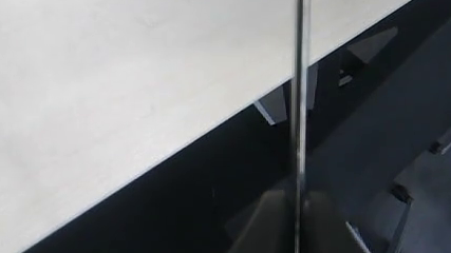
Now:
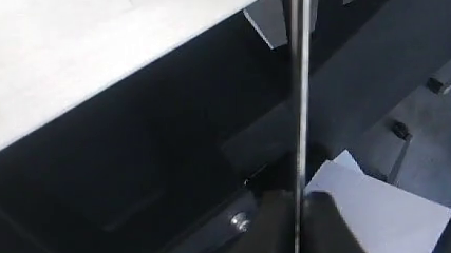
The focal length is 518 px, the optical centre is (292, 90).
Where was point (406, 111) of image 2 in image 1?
[405, 173]
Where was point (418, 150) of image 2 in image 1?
[420, 213]
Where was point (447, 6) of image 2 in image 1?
[436, 87]
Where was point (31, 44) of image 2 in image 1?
[64, 151]
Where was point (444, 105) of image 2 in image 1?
[443, 166]
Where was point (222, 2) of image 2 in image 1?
[231, 101]
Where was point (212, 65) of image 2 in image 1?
[217, 144]
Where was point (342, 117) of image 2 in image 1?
[342, 191]
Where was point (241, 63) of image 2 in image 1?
[244, 141]
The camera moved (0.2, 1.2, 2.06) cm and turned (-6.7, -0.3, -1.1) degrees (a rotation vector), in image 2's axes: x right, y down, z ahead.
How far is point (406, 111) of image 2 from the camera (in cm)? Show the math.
Match in image 1: (405, 173)
Lens distortion: small
Without the rotation = (405, 173) rotated by (6.7, 0.3, 1.1) degrees = (405, 114)
Parallax in y = 114 − 111 = 3 px, too small to triangulate
Depth ≈ 208.9 cm
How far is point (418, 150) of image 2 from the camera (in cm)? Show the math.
Match in image 1: (420, 213)
Lens distortion: small
Without the rotation = (420, 213) rotated by (6.7, 0.3, 1.1) degrees = (418, 153)
Parallax in y = 153 − 150 = 3 px, too small to triangulate
Depth ≈ 236.2 cm
